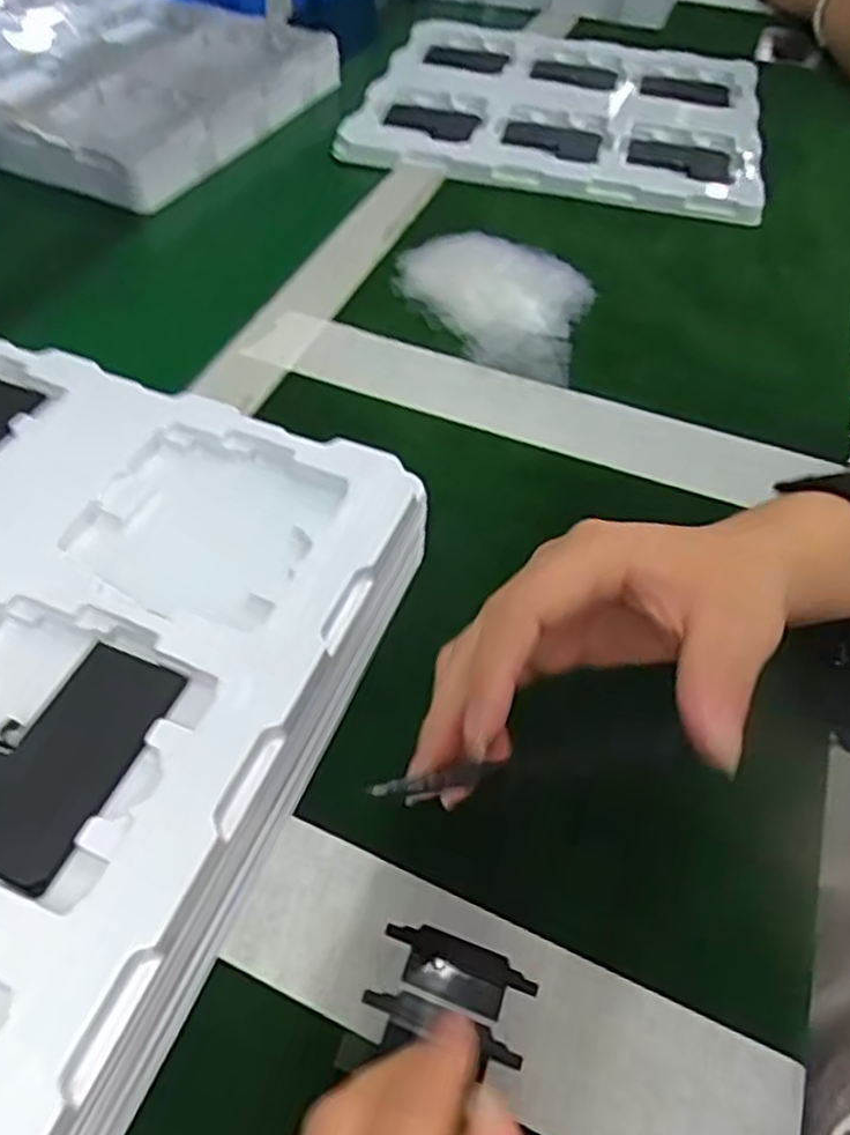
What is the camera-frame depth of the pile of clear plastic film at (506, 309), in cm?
48.8
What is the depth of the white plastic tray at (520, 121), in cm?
66.2
